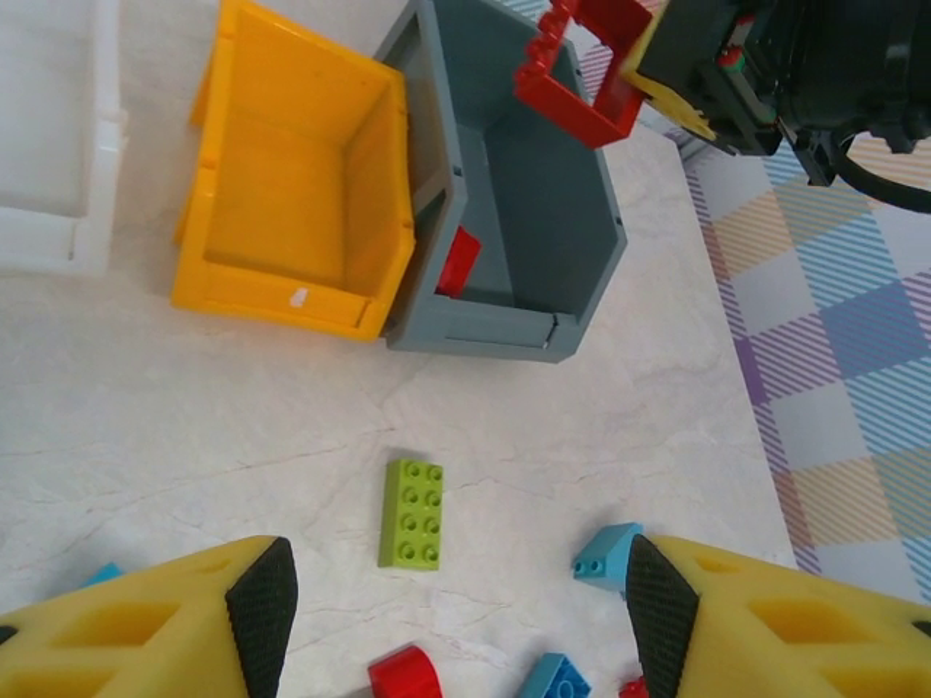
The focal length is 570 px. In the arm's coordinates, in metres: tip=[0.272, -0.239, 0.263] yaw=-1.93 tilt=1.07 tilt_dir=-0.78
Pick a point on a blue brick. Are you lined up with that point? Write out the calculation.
Blue brick: at (600, 566)
Going straight down, the gripper lands at: (155, 616)
Offset right in the picture ≈ 0.275 m
Offset up in the picture ≈ 0.035 m
Picture right, in the arm's axes = (cos(yaw), sin(yaw)) = (cos(-1.93), sin(-1.93)) = (-0.352, -0.936)
Picture up, in the arm's axes = (-sin(yaw), cos(yaw)) = (0.936, -0.352)
Move = offset right * picture right + offset up * picture up = 0.275 * (-0.352, -0.936) + 0.035 * (0.936, -0.352) = (-0.064, -0.270) m
New position = tip + move = (0.272, -0.239) + (-0.064, -0.270) = (0.208, -0.509) m
Length of the move = sqrt((-0.064)^2 + (-0.270)^2) = 0.277 m
Lined up (within 0.02 m)? 0.277 >= 0.02, so no
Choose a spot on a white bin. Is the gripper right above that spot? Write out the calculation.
White bin: at (63, 122)
Going straight down, the gripper lands at: (155, 616)
Offset right in the picture ≈ -0.104 m
Offset up in the picture ≈ 0.251 m
Picture right, in the arm's axes = (cos(yaw), sin(yaw)) = (cos(-1.93), sin(-1.93)) = (-0.352, -0.936)
Picture up, in the arm's axes = (-sin(yaw), cos(yaw)) = (0.936, -0.352)
Move = offset right * picture right + offset up * picture up = -0.104 * (-0.352, -0.936) + 0.251 * (0.936, -0.352) = (0.272, 0.009) m
New position = tip + move = (0.272, -0.239) + (0.272, 0.009) = (0.544, -0.230) m
Length of the move = sqrt(0.272^2 + 0.009^2) = 0.272 m
Lined up (within 0.02 m)? 0.272 >= 0.02, so no
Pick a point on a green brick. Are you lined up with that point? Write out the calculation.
Green brick: at (412, 515)
Going straight down, the gripper lands at: (155, 616)
Offset right in the picture ≈ 0.124 m
Offset up in the picture ≈ 0.056 m
Picture right, in the arm's axes = (cos(yaw), sin(yaw)) = (cos(-1.93), sin(-1.93)) = (-0.352, -0.936)
Picture up, in the arm's axes = (-sin(yaw), cos(yaw)) = (0.936, -0.352)
Move = offset right * picture right + offset up * picture up = 0.124 * (-0.352, -0.936) + 0.056 * (0.936, -0.352) = (0.009, -0.136) m
New position = tip + move = (0.272, -0.239) + (0.009, -0.136) = (0.281, -0.375) m
Length of the move = sqrt(0.009^2 + (-0.136)^2) = 0.136 m
Lined up (within 0.02 m)? 0.136 >= 0.02, so no
